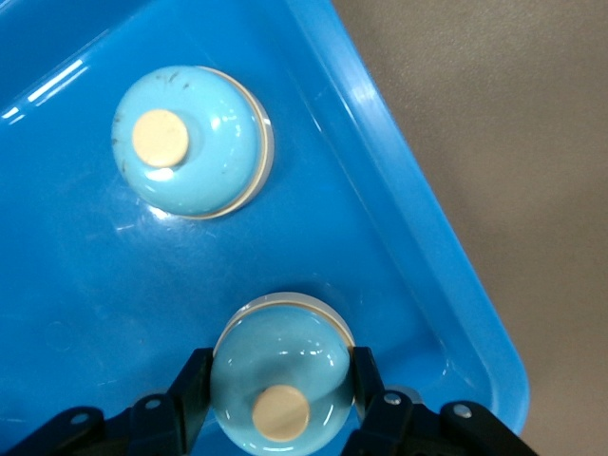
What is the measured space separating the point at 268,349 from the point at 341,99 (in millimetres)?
94

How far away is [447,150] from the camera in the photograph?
16.1cm

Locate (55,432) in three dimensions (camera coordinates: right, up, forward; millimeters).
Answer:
(-68, -55, 98)

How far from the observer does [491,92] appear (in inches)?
6.11

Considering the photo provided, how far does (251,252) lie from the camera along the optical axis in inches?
6.89

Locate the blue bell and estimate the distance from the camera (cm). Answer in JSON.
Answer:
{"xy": [280, 381], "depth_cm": 12.9}

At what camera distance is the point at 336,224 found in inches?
6.63

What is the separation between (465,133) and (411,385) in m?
0.12

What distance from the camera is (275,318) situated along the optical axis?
141 millimetres

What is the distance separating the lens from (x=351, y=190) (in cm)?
16.5

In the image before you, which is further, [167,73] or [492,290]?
[492,290]

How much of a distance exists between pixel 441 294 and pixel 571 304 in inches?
2.87

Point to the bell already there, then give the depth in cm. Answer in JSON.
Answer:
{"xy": [191, 142], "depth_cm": 12.9}

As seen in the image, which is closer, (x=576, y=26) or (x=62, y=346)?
(x=576, y=26)

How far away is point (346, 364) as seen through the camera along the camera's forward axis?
0.452 feet

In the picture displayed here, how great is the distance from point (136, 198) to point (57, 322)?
82mm

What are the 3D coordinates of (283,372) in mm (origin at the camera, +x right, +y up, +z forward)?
(-8, -51, 130)

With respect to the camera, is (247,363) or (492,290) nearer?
(247,363)

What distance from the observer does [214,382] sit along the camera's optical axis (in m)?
0.14
